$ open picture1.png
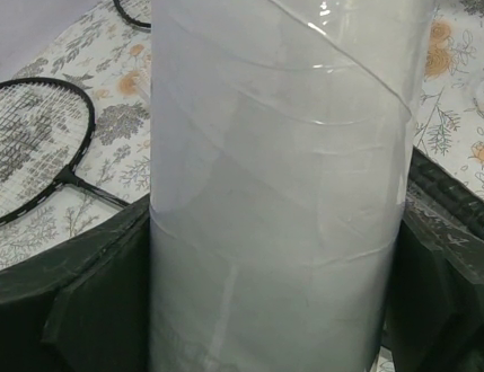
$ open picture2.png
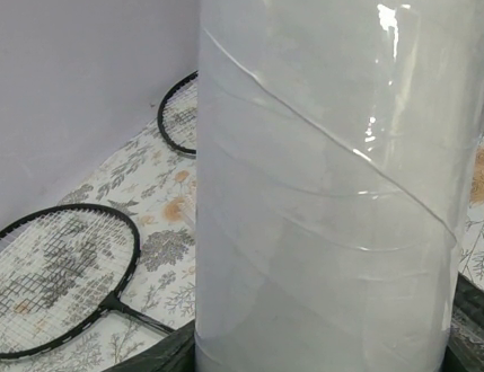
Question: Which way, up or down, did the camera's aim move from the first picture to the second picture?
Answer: up

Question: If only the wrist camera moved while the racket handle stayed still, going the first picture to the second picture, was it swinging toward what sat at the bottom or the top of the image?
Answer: the top

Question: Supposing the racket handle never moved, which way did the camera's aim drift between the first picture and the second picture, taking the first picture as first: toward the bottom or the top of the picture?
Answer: the top

